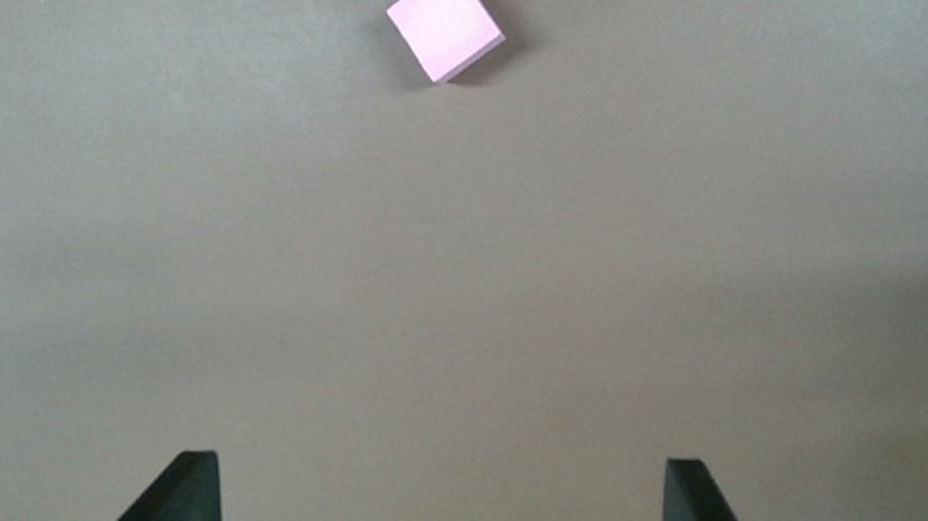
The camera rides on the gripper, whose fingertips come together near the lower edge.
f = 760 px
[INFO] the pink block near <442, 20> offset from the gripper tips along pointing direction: 15.3 inches
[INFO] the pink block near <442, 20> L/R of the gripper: left
